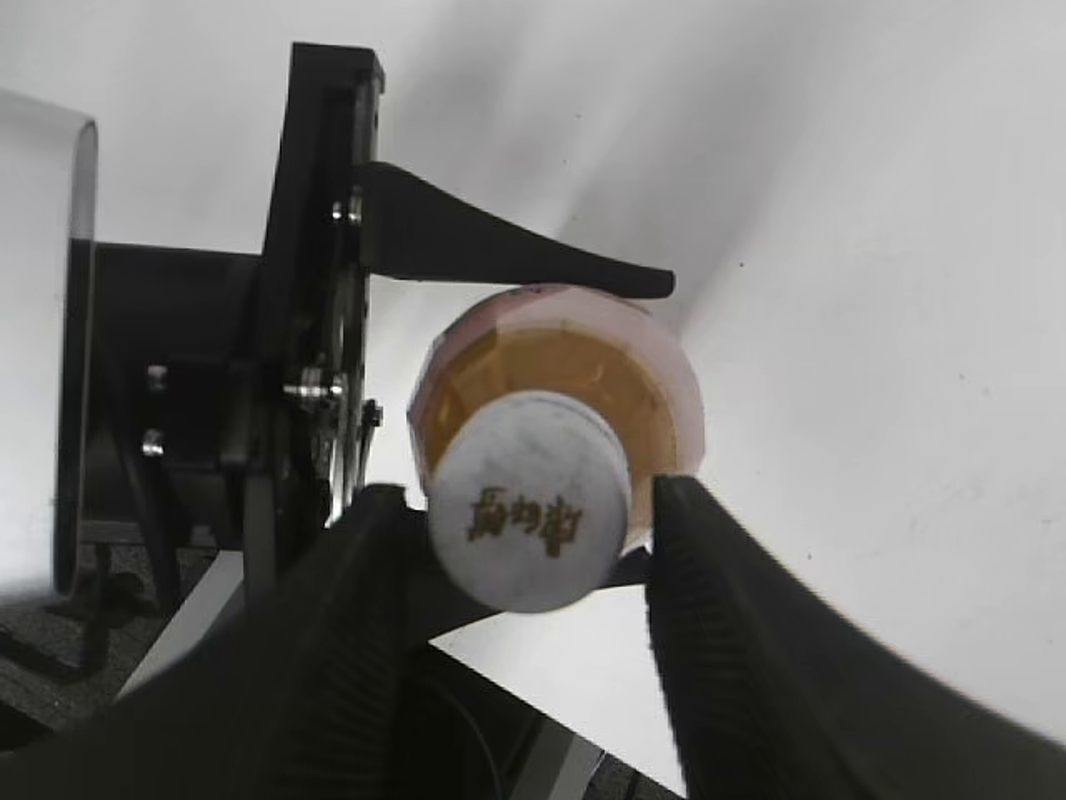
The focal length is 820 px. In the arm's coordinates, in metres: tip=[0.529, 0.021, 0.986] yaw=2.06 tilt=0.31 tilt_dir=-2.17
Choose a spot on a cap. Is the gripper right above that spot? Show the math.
Cap: at (530, 522)
Going straight down, the gripper lands at: (528, 541)
Error right in the image: about 0.002 m
Error up in the image: about 0.007 m
Image right, in the arm's axes = (cos(yaw), sin(yaw)) = (cos(2.06), sin(2.06)) = (-0.470, 0.883)
Image up, in the arm's axes = (-sin(yaw), cos(yaw)) = (-0.883, -0.470)
Move = error right * image right + error up * image up = 0.002 * (-0.470, 0.883) + 0.007 * (-0.883, -0.470) = (-0.007, -0.002) m
Goal = tip + move = (0.529, 0.021) + (-0.007, -0.002) = (0.522, 0.019) m
Length of the move = sqrt((-0.007)^2 + (-0.002)^2) = 0.007 m
Lined up (within 0.02 m)? 0.007 < 0.02, so yes
